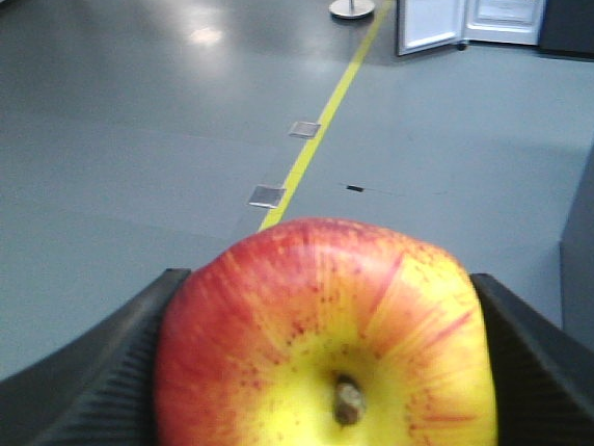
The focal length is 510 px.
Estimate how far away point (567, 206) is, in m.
1.792
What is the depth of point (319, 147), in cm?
213.2
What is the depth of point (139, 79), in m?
2.668
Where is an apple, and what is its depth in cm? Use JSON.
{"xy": [328, 331], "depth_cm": 9.3}
